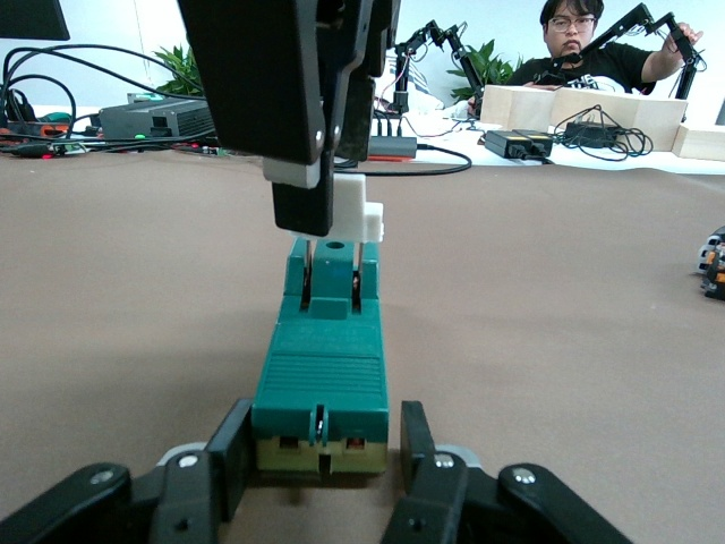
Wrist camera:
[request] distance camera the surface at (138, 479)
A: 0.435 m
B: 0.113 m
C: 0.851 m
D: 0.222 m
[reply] B: 0.113 m
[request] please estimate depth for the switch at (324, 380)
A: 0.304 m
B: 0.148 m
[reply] B: 0.148 m
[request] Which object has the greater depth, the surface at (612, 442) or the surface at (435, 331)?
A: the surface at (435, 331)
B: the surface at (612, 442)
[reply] A: the surface at (435, 331)
